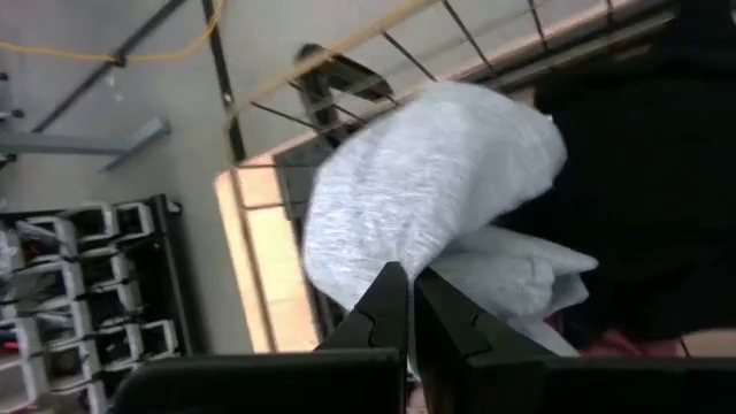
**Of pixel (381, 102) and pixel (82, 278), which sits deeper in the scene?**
Pixel (82, 278)

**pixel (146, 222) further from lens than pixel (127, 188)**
Nope

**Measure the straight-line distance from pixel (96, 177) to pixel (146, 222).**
Roughly 3.0 ft

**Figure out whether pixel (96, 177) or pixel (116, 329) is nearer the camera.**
Pixel (116, 329)

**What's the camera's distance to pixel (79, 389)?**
Roughly 4.6 ft

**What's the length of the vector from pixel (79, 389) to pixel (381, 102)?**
Roughly 5.8 ft

